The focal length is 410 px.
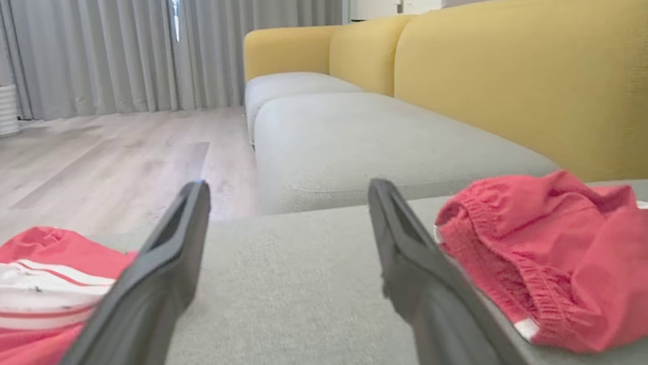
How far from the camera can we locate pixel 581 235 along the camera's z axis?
0.318 m

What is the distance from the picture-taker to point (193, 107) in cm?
366.6

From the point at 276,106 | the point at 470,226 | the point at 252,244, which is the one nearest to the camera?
the point at 470,226

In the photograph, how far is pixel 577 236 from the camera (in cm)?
31.8

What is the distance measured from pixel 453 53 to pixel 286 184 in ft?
2.670

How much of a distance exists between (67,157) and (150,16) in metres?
1.790

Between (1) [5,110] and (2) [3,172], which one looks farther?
(1) [5,110]

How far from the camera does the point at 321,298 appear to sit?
1.085 ft

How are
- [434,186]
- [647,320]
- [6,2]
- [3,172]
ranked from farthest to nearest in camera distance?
[6,2]
[3,172]
[434,186]
[647,320]

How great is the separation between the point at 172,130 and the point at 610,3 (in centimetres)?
257.4

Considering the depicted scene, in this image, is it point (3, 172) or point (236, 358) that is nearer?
point (236, 358)

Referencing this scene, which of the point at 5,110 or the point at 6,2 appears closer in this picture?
the point at 5,110

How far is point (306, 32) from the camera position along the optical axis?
9.313 feet

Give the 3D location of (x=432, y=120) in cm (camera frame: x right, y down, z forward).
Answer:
(28.8, -16.7, 110.5)

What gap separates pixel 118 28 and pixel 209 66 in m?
0.849

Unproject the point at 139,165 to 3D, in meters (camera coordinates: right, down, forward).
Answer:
(-0.949, -0.085, 2.018)

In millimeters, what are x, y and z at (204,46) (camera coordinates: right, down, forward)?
(-1077, -1229, 3537)

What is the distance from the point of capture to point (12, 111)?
2.721 meters

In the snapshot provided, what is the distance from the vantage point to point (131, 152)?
223.8 cm

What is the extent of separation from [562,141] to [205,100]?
3.304 meters

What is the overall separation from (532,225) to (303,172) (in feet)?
1.567

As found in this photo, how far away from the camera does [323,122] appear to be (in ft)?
3.586

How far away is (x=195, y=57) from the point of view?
139.76 inches
